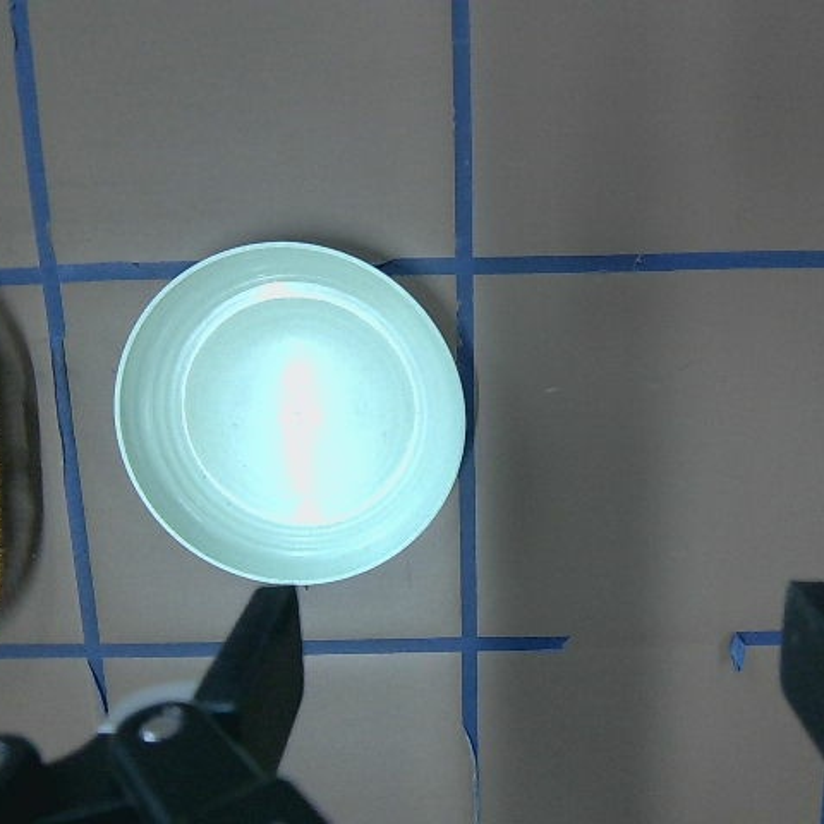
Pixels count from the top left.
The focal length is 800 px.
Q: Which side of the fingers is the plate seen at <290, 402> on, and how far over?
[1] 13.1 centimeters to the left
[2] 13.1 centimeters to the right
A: [1] 13.1 centimeters to the left
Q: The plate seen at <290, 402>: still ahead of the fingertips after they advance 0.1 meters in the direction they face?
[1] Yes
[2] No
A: [1] Yes
